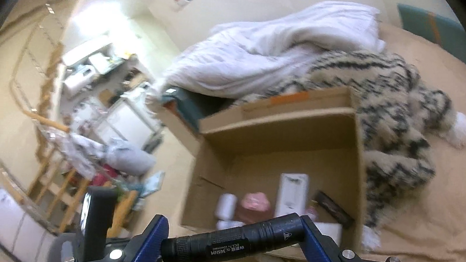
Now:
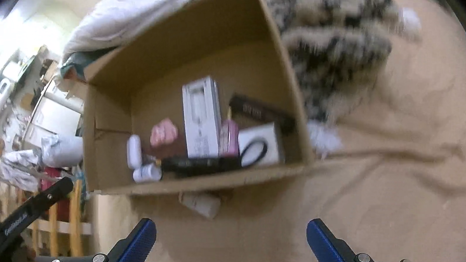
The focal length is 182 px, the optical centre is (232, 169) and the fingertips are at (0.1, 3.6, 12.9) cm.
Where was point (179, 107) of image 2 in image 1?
[274, 186]
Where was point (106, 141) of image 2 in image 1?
[204, 189]
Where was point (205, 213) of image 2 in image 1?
out of view
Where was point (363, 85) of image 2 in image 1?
[408, 200]
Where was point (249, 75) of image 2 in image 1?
[332, 178]
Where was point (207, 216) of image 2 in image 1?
out of view
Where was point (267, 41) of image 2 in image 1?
[352, 157]
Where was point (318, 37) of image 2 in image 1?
[387, 164]
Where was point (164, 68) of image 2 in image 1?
[268, 149]
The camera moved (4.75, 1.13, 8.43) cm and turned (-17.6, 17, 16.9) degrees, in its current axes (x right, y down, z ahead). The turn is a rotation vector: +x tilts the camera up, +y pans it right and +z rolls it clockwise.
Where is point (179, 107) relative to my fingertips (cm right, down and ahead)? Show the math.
Same point in image 1: (274, 186)
Lens distortion: too large to triangulate
Depth ≈ 24.6 cm
Right of the camera ≈ -7.7 cm
Down from the camera ≈ -9.0 cm
From the fingertips = (right, down, depth) - fingertips = (-7.7, -9.0, 24.6) - (0.1, 3.6, 12.9) = (-7.8, -12.6, 11.7) cm
Would closing now pinch that exact spot? no
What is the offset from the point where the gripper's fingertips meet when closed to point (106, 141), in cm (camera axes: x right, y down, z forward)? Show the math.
Same point in image 1: (204, 189)
Lens distortion: too large to triangulate
Depth ≈ 23.8 cm
Right of the camera ≈ -20.5 cm
Down from the camera ≈ -4.5 cm
From the fingertips = (right, down, depth) - fingertips = (-20.5, -4.5, 23.8) - (0.1, 3.6, 12.9) = (-20.6, -8.1, 10.9) cm
Would closing now pinch that exact spot? no
